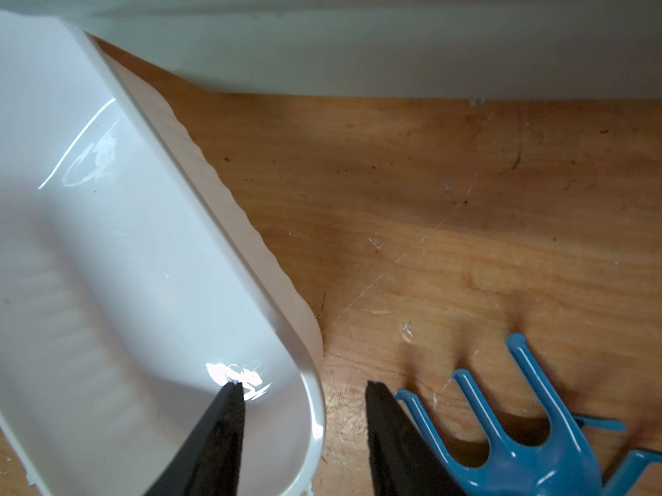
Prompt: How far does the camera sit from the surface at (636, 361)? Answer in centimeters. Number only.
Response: 15.2

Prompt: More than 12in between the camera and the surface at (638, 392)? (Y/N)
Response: N

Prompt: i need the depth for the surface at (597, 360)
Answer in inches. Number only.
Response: 6.1

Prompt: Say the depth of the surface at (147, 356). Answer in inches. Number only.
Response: 7.6

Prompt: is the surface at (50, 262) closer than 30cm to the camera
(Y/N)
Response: Y

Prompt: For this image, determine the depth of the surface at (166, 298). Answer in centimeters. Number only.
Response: 18.4

